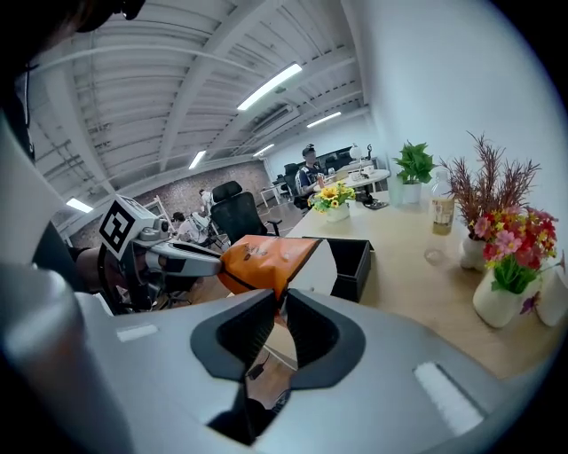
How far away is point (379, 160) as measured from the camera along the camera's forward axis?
3725mm

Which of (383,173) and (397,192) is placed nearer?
(397,192)

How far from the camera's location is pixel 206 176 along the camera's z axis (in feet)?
15.077

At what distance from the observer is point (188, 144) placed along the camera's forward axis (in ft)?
9.938

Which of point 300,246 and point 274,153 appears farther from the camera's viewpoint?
point 274,153

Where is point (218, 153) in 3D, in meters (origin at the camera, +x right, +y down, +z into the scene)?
(-2.468, -2.673, 4.455)

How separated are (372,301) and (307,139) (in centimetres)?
571.2

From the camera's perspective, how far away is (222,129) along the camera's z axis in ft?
10.571

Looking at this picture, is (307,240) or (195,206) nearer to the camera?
(307,240)

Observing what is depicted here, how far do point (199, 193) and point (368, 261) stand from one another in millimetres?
5448

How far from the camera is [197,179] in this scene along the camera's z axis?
4.369m

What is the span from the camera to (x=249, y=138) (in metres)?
4.251

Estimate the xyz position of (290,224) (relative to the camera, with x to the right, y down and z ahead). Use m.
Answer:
(0.160, 0.020, 3.030)

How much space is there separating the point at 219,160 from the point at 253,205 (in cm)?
444.4

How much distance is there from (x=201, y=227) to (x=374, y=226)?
8.946 feet

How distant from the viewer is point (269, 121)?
11.197 feet

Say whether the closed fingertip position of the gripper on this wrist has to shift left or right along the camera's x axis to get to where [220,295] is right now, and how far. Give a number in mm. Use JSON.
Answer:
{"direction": "left", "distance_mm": 839}

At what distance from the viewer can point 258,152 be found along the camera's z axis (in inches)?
197.51

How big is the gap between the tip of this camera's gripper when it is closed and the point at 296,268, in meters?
0.026

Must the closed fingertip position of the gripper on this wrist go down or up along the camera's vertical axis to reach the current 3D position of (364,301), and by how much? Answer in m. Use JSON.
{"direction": "down", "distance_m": 0.121}

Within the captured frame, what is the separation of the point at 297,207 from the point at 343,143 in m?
3.765

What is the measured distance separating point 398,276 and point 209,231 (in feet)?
9.329

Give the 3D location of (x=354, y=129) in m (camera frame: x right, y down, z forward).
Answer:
(2.521, -3.380, 3.827)

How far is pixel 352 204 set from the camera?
2.574 feet

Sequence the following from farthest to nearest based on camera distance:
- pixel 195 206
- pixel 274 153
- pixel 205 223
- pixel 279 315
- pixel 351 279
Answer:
pixel 274 153 > pixel 195 206 > pixel 205 223 > pixel 351 279 > pixel 279 315

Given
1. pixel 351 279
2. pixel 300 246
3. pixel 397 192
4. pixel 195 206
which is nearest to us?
pixel 300 246

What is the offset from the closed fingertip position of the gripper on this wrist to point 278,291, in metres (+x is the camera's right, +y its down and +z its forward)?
(0.002, 0.005, 0.001)
